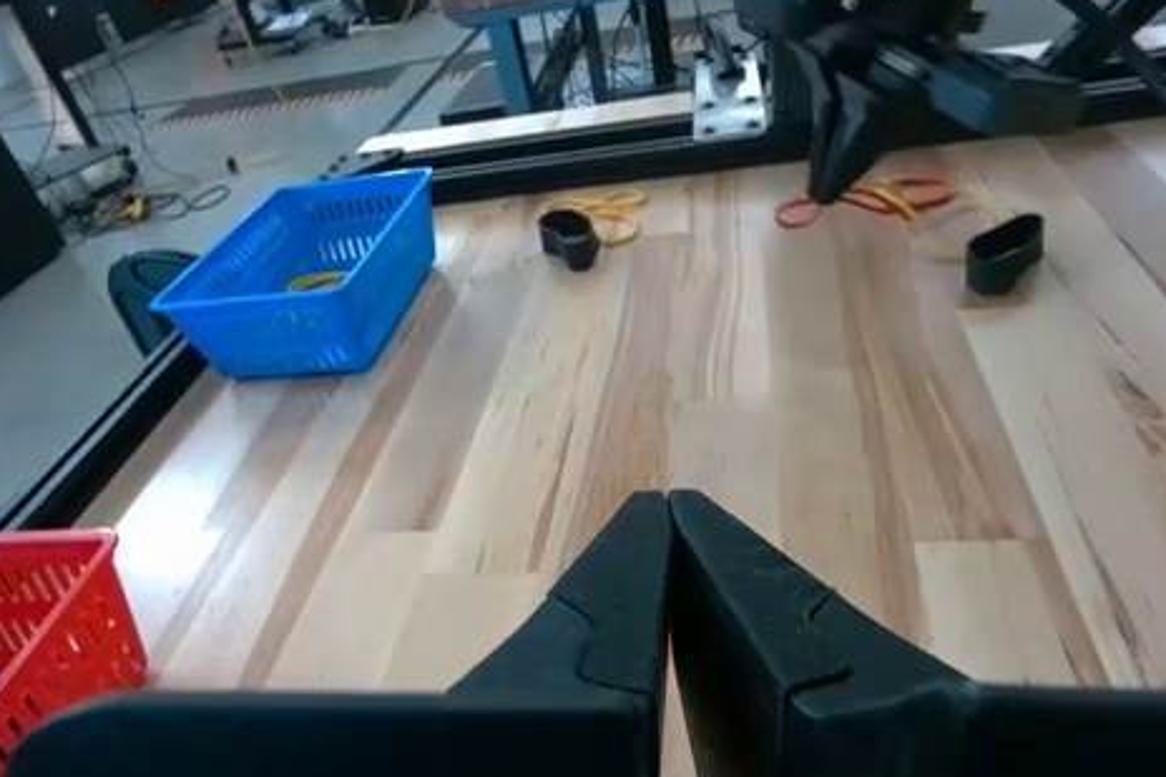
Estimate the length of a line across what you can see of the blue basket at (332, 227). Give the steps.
True size ≈ 15.0 cm
Edge pixels: (160, 293), (430, 266)
Apparent size = √((430 - 160)² + (293 - 266)²) = 271 px
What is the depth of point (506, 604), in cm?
29.0
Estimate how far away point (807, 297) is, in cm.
41.5
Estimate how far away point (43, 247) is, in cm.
316.7
